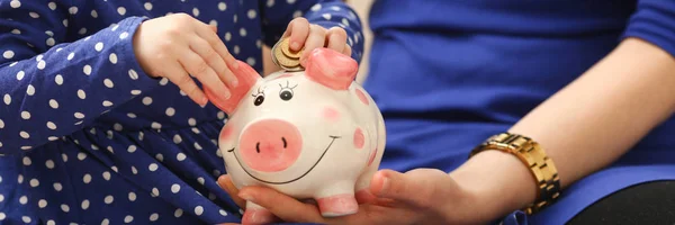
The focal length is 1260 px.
From the gold wristwatch at (532, 162) to the pig's snout at (270, 145) it is 27.6 centimeters.
The estimated width of the pig's snout at (270, 145) is 3.7 centimeters.
Between the gold wristwatch at (532, 162) and the pig's snout at (270, 145), the one that comes first in depth is the pig's snout.
